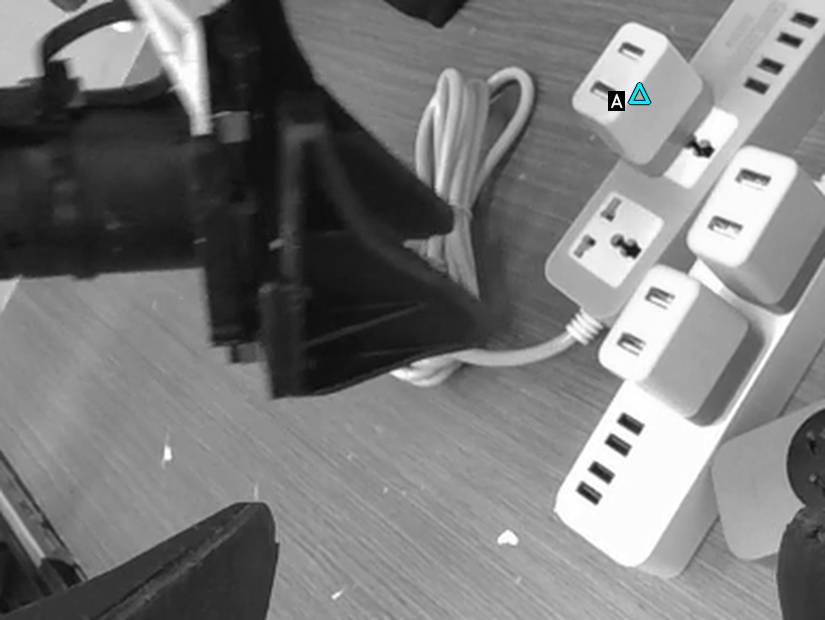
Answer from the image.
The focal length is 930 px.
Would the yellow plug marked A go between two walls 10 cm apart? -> Yes
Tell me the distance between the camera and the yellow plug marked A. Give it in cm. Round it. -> 35
